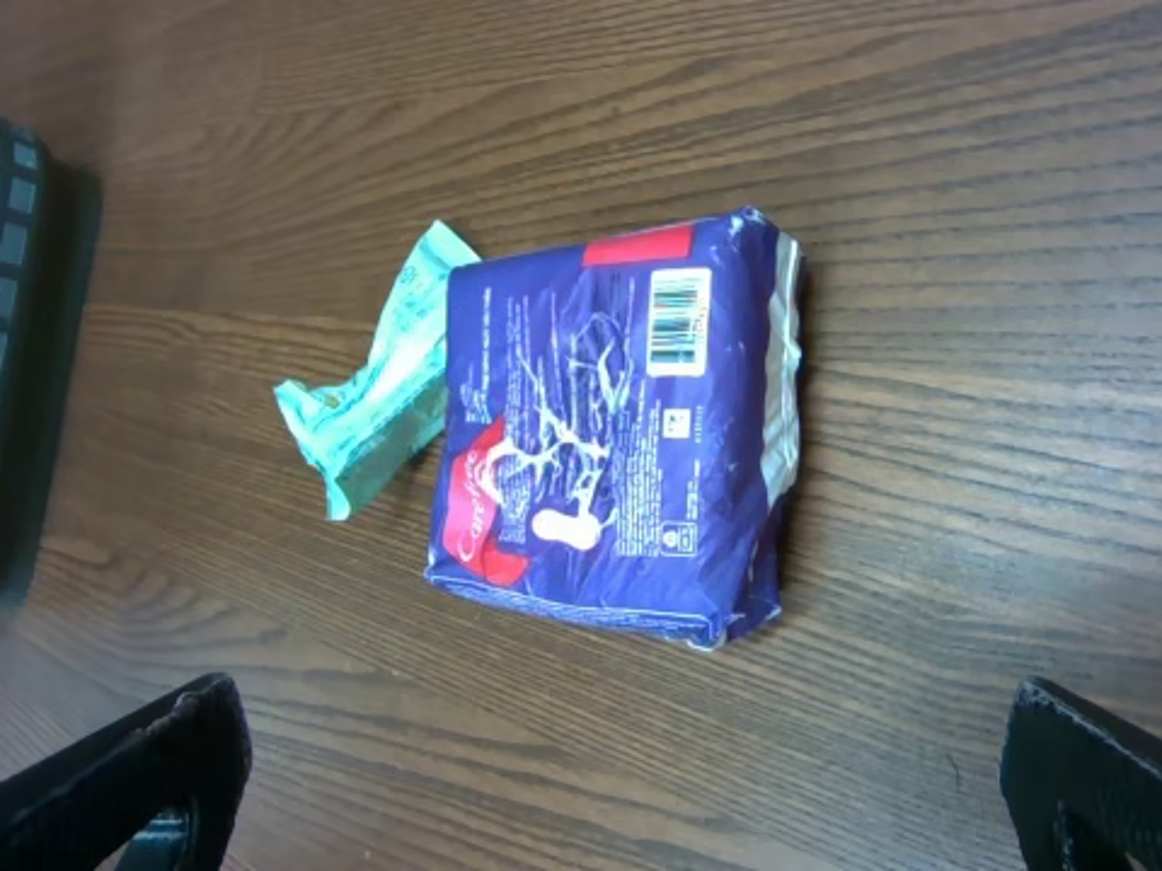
**After mirroring the image horizontally, which of the two has the larger x coordinate, the green packet near column 366, row 422 or the purple pack? Return JSON.**
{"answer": "the green packet"}

**Sweeping the green packet near column 366, row 422 closer to the purple pack: fingers go on which side of the green packet near column 366, row 422, right or left, in the camera view? Return JSON.**
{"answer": "left"}

